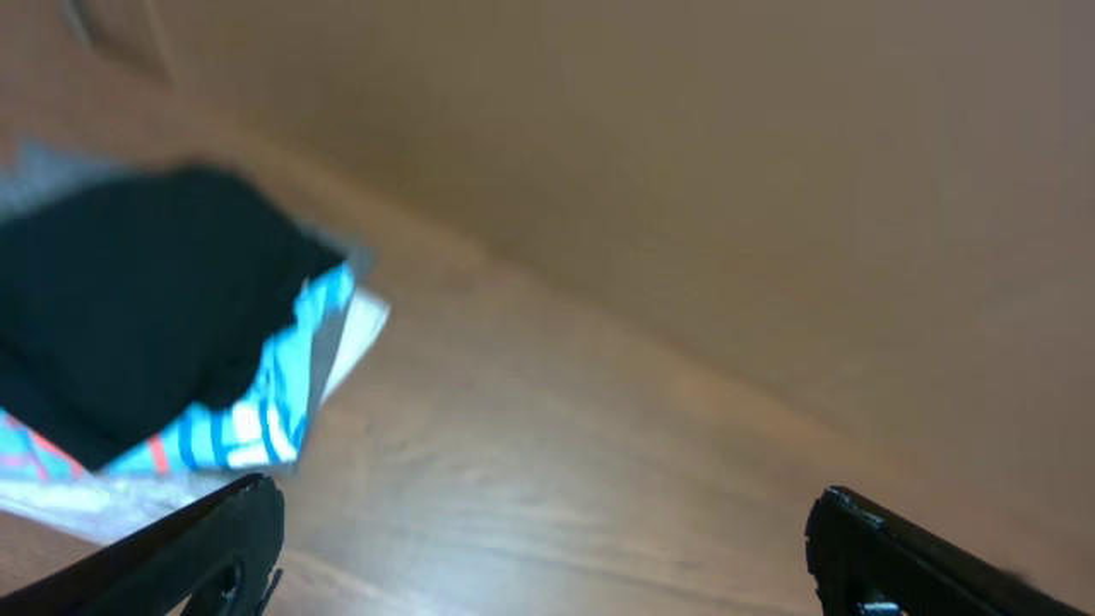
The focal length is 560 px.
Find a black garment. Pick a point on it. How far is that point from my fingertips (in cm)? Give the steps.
Where the fingertips would meet: pixel (543, 506), depth ≈ 9.5 cm
Black garment: pixel (158, 267), depth ≈ 39.2 cm
Forward = object depth - fingertip depth = 39.2 - 9.5 = 29.7 cm
Right of the fingertips ≈ -27.8 cm
Down from the fingertips ≈ -6.4 cm
Total distance = √(forward² + right² + down²) = √(29.7² + (-27.8)² + (-6.4)²) = 41.2 cm
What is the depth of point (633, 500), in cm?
59.9
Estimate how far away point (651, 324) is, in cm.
70.2
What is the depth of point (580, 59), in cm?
42.8
